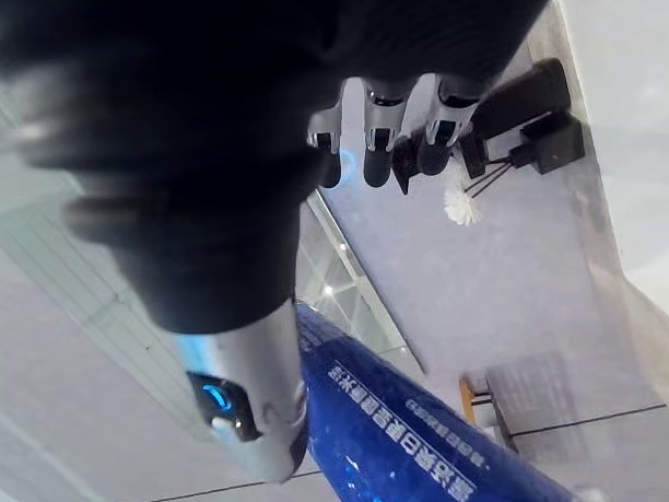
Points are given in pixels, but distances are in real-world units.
[request] Distance of the spot at pixel <640, 32> relative to the spot at pixel <117, 395>?
[reply] 112.9 cm
[request] Distance of the spot at pixel <157, 205> relative to the spot at pixel <97, 124>?
[reply] 1.2 cm
[request] Distance of the spot at pixel <254, 425> relative to the spot at pixel <71, 189>?
[reply] 79.0 cm
[request] Out of the spot at pixel <71, 189> and the spot at pixel <117, 395>, which is closer in?
[reply] The spot at pixel <71, 189>
[request] how much farther is the spot at pixel <151, 492> compared to the spot at pixel <640, 32>
[reply] 75.7 cm
